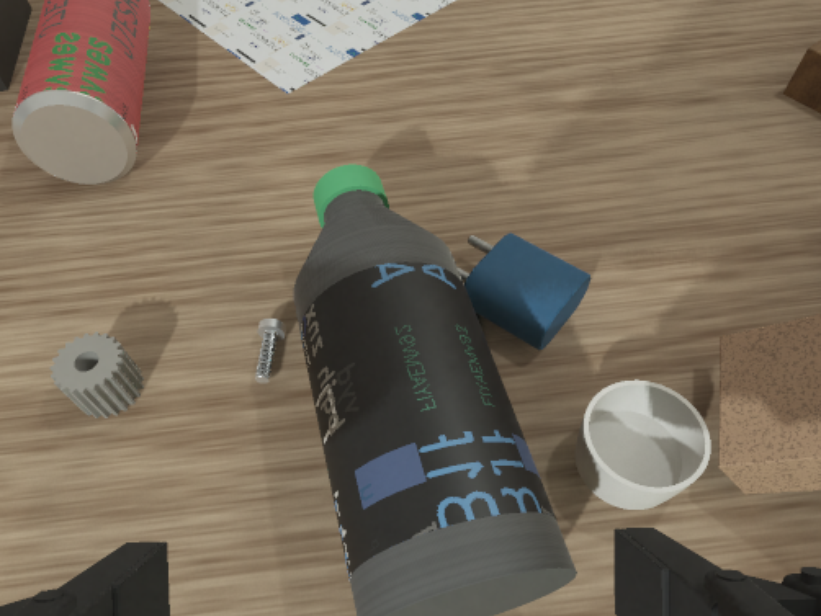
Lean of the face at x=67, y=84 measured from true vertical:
74°
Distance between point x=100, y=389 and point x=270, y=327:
68 millimeters
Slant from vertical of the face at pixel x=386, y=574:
48°
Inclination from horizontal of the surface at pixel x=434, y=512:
10°
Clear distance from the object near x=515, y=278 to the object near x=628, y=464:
33 millimeters
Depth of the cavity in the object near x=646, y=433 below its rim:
18 millimeters
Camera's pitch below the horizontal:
53°
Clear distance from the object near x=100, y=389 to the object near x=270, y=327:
47 millimeters
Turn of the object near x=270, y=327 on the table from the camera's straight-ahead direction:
4°
